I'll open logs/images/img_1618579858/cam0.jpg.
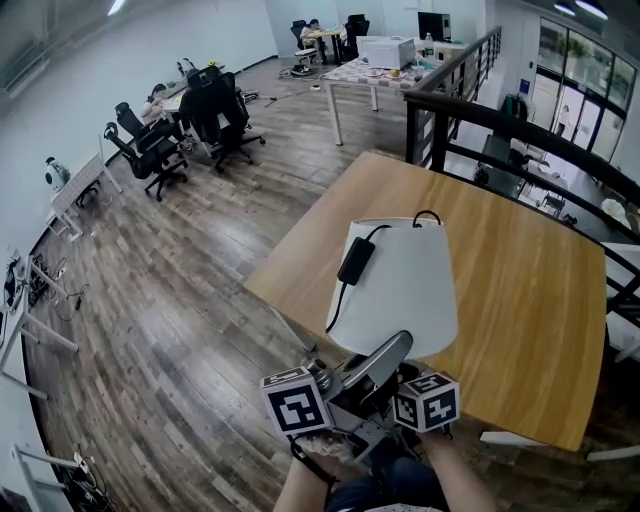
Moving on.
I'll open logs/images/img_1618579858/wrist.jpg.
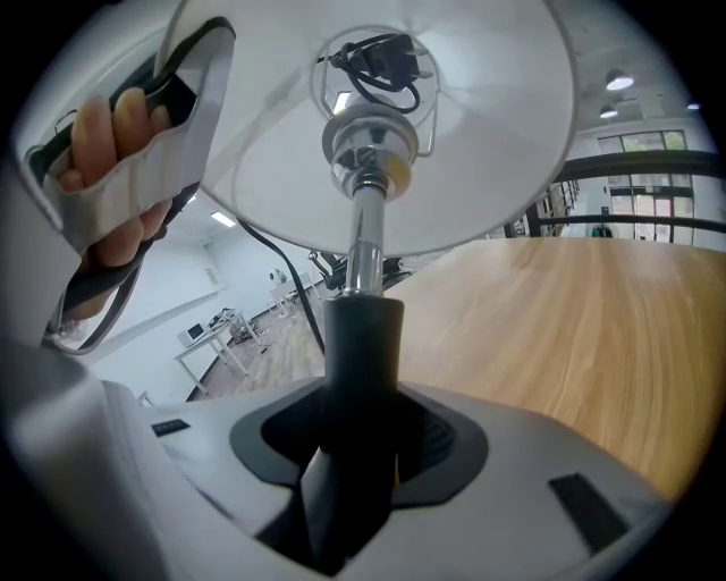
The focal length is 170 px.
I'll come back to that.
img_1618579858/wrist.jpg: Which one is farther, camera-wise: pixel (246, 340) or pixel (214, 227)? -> pixel (214, 227)
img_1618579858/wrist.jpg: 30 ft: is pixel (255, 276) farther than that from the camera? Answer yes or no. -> no
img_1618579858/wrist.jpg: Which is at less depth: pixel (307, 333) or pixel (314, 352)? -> pixel (314, 352)
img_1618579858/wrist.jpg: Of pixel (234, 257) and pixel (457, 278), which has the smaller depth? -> pixel (457, 278)
